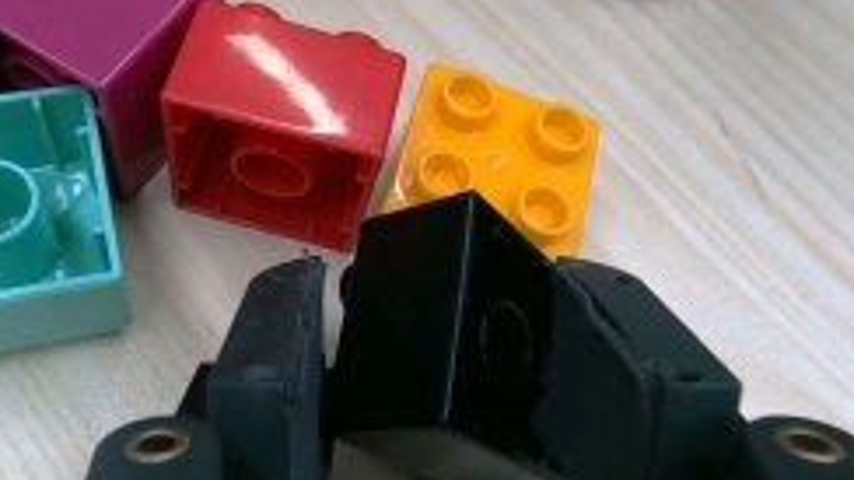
**Question:** Reading the image from right to left, which do you come to first, the magenta block near (78, 15) or the red block near (285, 117)?
**Answer:** the red block

**Question:** Counting pixel rows from the top of the image, which of the magenta block near (78, 15) or the black block near (456, 331) has the lower row index?
**Answer:** the magenta block

**Question:** Would shifting the magenta block near (78, 15) a little to the right in the picture bring it closer to the orange block near (502, 173) there?
**Answer:** yes

**Question:** Which is horizontally closer to the left edge of the image, the red block near (285, 117) or the black block near (456, 331)?
**Answer:** the red block

